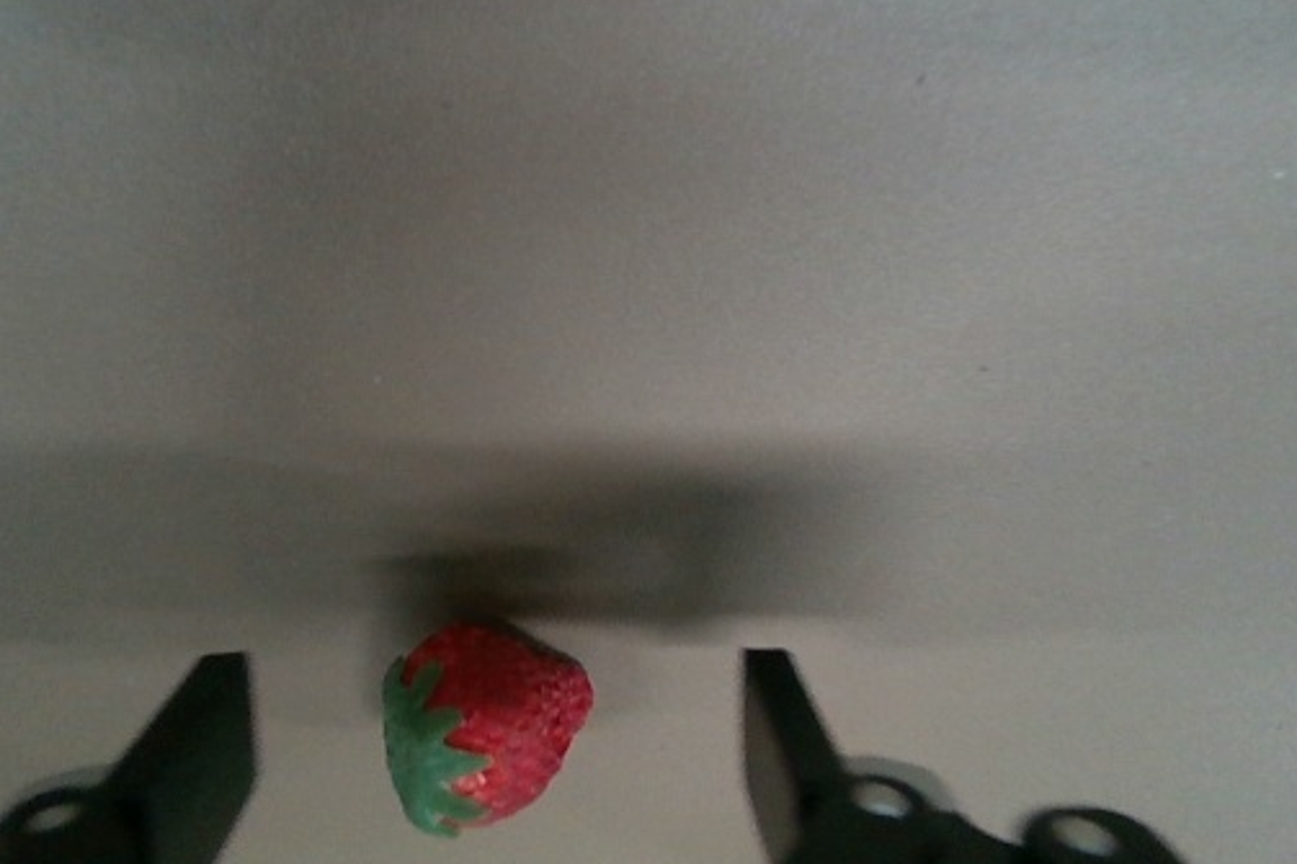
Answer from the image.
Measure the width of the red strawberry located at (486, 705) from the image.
about 3.5 cm
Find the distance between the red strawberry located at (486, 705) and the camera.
about 15.8 cm
